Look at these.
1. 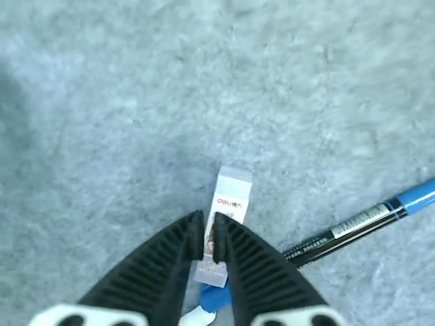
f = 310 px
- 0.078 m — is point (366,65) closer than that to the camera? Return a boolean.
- false
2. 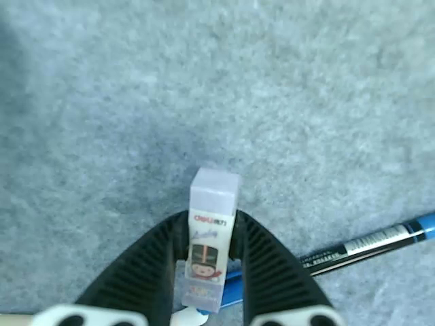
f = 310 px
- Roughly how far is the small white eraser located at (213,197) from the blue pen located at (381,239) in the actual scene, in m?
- The distance is about 0.085 m.
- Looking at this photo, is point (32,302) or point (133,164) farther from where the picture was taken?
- The farther one is point (32,302).
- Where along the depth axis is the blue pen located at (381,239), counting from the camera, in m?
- The camera is 0.142 m from the blue pen located at (381,239).
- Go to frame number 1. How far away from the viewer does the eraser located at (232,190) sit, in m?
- The eraser located at (232,190) sits about 0.139 m away.
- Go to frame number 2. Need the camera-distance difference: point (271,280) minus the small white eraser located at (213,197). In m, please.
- I'd say -0.023 m.
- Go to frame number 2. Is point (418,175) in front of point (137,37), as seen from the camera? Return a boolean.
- false
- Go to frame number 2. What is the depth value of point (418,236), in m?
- I'd estimate 0.138 m.
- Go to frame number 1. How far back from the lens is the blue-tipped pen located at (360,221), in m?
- Estimated at 0.150 m.
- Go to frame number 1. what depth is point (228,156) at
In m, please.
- The camera is 0.148 m from point (228,156).
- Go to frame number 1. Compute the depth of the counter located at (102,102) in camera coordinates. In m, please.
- About 0.141 m from the camera.
